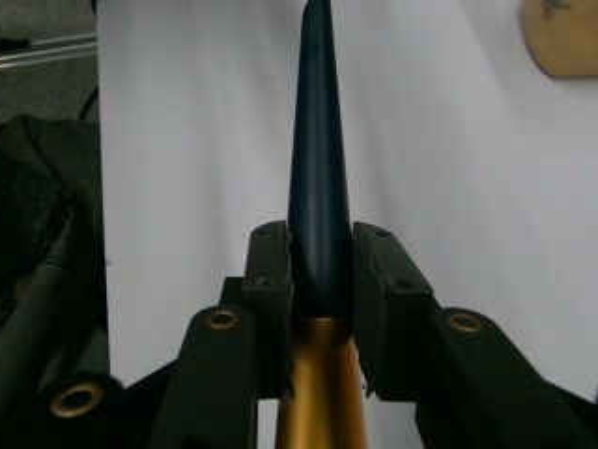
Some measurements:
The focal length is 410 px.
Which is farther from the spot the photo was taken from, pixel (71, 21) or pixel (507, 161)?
Pixel (71, 21).
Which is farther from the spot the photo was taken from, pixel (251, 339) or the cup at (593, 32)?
The cup at (593, 32).
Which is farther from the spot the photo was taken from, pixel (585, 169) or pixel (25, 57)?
Pixel (25, 57).
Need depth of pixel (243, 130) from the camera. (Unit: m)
Somewhere near 0.25 meters.
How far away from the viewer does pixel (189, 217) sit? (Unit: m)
0.22 meters or so.
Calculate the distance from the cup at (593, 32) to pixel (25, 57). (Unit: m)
Just about 1.21 meters.
